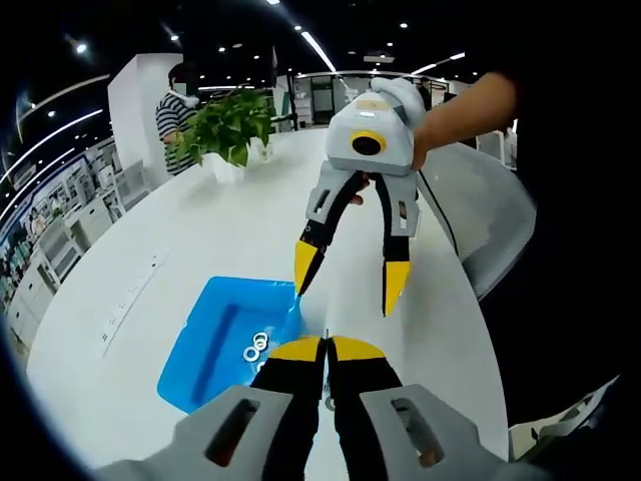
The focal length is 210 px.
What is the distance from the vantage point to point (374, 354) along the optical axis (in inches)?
3.26

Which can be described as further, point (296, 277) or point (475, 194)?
point (475, 194)

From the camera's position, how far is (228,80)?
359.8 cm

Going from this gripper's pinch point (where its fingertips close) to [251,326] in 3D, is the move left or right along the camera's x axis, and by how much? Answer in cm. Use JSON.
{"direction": "left", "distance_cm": 9.4}

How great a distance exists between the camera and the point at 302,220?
1.414 ft

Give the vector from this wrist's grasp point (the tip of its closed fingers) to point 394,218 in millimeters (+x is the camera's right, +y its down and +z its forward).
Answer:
(57, -78, 63)

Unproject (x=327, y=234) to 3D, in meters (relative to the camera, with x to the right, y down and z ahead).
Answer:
(0.002, -0.006, 0.194)

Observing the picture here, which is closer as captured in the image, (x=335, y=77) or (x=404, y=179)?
(x=404, y=179)

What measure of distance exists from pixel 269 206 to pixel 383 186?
0.361m

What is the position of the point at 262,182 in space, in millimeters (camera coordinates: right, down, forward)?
(-198, -187, 639)

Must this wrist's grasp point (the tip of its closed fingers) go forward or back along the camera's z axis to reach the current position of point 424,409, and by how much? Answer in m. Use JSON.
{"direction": "back", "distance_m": 0.073}

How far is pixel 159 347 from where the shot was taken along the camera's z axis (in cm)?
20.1

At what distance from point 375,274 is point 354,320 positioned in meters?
0.084

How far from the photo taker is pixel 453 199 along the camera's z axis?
0.394 m

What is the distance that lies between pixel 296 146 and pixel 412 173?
1.024 meters

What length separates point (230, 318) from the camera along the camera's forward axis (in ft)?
0.809

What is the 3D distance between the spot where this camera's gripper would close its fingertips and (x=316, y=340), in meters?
0.015

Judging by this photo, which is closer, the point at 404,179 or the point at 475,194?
the point at 404,179

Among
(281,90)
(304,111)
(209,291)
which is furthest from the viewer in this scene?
(304,111)

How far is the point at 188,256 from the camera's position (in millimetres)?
363

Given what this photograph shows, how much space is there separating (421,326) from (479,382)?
0.352 ft

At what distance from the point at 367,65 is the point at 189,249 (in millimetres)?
6102

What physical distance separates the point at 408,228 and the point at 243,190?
555 millimetres

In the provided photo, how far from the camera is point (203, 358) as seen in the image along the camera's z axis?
191 mm

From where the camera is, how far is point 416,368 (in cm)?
18.1

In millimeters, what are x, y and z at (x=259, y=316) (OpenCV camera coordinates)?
(-83, 96, 250)

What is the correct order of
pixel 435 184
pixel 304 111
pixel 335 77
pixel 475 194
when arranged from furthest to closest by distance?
pixel 304 111 > pixel 335 77 > pixel 435 184 > pixel 475 194
